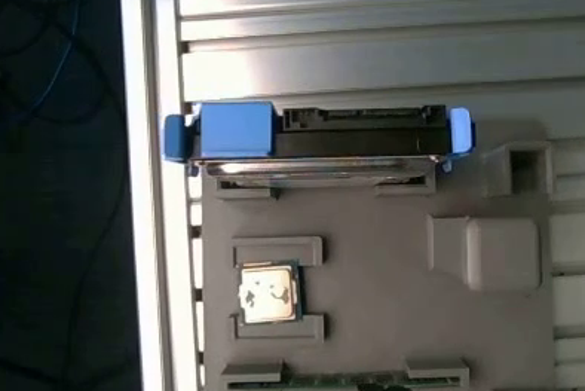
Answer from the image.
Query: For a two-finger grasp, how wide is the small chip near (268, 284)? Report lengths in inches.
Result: 1.4 in
